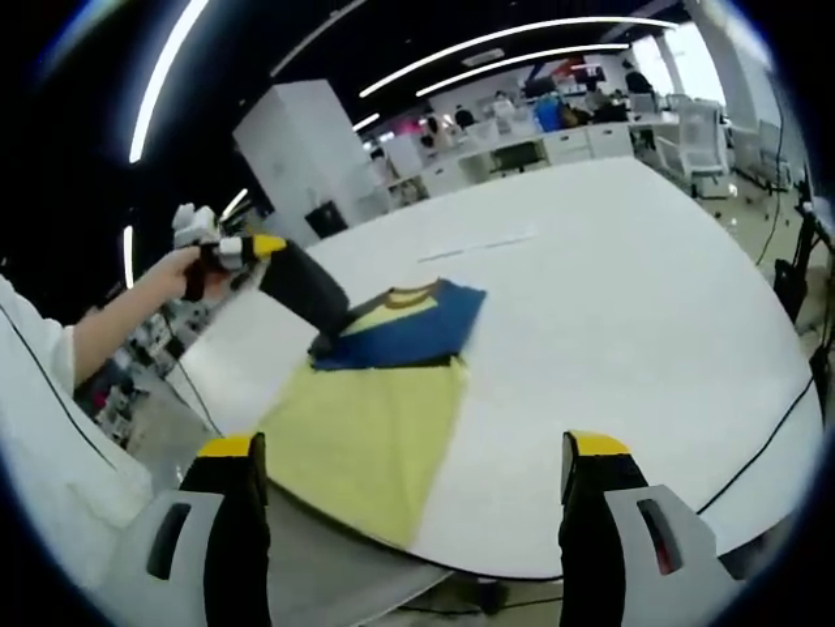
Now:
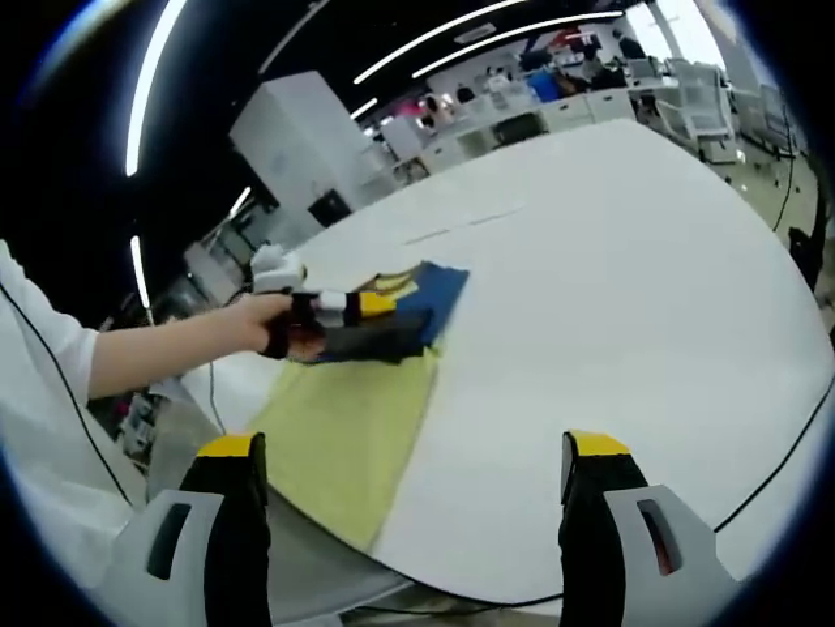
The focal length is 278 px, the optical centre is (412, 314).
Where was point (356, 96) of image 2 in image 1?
[360, 108]
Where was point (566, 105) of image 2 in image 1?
[567, 136]
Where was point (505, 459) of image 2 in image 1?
[535, 454]
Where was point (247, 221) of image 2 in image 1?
[239, 224]
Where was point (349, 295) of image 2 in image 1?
moved
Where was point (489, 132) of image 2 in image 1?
[489, 157]
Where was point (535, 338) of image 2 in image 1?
[553, 353]
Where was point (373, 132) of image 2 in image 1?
[371, 147]
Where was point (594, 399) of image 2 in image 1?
[606, 402]
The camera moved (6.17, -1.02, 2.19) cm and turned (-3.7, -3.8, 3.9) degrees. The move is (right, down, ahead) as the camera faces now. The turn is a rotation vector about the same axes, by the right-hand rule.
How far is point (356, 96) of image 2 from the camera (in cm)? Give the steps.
Same point in image 1: (360, 108)
Lens distortion: too large to triangulate
Depth ~ 511.8 cm
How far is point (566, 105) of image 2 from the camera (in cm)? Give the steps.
Same point in image 1: (567, 136)
Lens distortion: too large to triangulate
Depth ~ 141.7 cm
